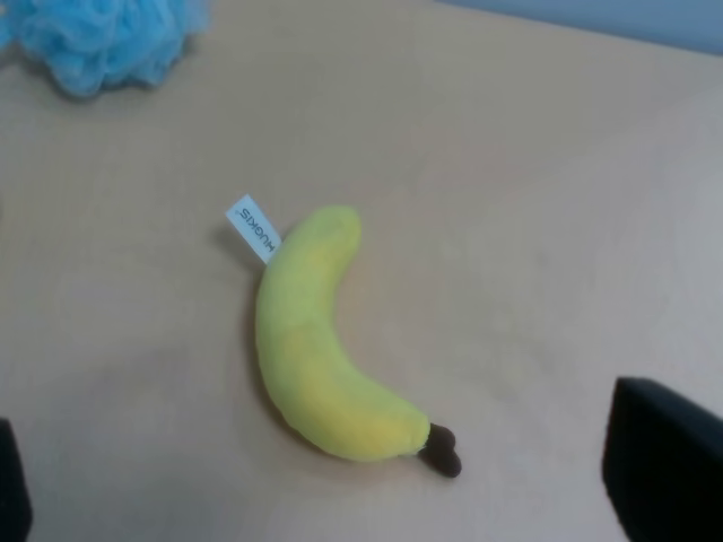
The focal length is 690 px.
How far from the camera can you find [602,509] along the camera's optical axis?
0.35m

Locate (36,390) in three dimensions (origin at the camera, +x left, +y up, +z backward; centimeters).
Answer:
(17.5, -5.6, -37.0)

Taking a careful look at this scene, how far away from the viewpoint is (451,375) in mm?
387

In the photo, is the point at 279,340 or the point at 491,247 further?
the point at 491,247

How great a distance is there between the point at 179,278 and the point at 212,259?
0.077ft

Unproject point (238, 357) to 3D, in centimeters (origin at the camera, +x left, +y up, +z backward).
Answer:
(7.2, -4.0, -38.6)

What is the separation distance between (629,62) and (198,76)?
0.33m

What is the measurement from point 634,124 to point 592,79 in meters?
0.05

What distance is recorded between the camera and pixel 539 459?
0.36 m

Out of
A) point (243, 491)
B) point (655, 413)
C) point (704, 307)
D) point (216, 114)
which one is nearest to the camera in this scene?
point (655, 413)

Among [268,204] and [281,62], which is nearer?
[268,204]

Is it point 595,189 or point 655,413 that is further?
point 595,189

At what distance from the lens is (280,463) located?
354 millimetres

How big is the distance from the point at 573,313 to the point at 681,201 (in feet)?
0.41

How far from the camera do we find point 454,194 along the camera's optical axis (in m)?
0.46

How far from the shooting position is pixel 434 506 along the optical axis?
0.35m

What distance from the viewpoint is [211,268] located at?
41.9cm

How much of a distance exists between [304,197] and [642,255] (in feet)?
0.72

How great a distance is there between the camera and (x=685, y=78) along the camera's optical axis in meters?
0.54

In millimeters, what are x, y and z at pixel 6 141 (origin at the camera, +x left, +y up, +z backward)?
(242, 96, -467)

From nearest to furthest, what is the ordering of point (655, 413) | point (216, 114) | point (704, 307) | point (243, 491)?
point (655, 413) < point (243, 491) < point (704, 307) < point (216, 114)

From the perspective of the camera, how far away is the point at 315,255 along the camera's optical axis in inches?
15.16

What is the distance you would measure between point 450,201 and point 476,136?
0.07 meters
